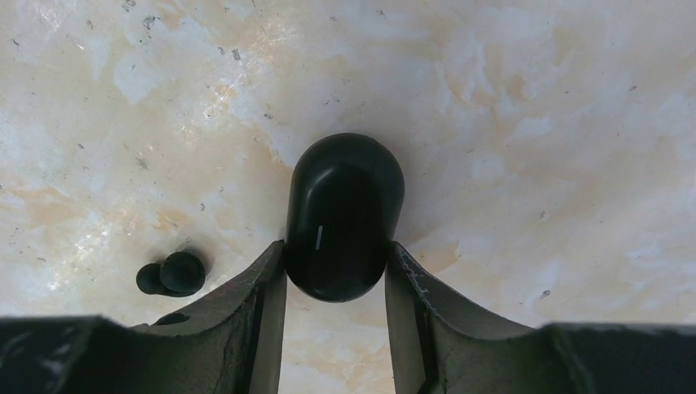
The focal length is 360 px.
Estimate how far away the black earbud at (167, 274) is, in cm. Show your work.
Actual size ≈ 2.7 cm
Edge pixels: (137, 274), (204, 274)
Apparent size = 204 - 137 = 67 px
Distance from the camera = focal length × actual size / apparent size = 360 × 2.7 / 67 = 14.5 cm
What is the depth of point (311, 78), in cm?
12.1
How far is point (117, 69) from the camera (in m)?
0.12
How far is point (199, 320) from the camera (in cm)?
6.9
